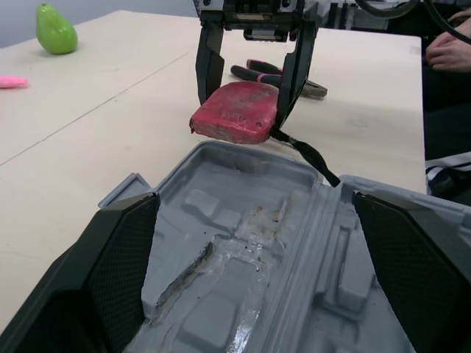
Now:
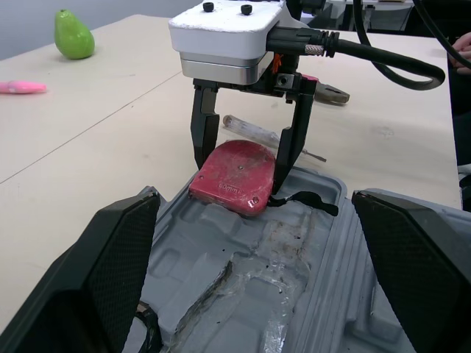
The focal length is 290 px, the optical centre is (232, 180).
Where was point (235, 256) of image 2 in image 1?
[216, 238]
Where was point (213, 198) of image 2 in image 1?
moved
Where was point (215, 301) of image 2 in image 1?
[196, 279]
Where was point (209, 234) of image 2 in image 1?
[190, 218]
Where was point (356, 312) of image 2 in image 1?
[325, 285]
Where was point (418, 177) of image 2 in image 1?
[389, 165]
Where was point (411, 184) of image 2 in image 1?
[382, 172]
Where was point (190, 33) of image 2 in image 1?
moved
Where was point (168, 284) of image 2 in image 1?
[150, 264]
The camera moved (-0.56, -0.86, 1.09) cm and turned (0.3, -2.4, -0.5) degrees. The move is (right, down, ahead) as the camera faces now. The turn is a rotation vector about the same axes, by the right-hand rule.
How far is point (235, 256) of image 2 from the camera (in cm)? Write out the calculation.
In image 1: (216, 238)
Lens distortion: small
With the camera's turn undone = (216, 238) rotated by (-0.3, 2.4, 0.5) degrees = (228, 239)
Disparity in y = 239 - 256 = -17 px
Pixels from centre = 239 - 180 = 59 px
Depth = (focal length × move down - pixels from centre × move ahead) / disparity = (290 × (-0.86) - 59 × 1.09) / (-17) = (-249.4 - 64.31) / (-17) = -313.71 / (-17) = 18.5 cm
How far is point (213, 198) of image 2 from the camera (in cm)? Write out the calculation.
In image 1: it moved, so can't triangulate
Depth ≈ 21.5 cm
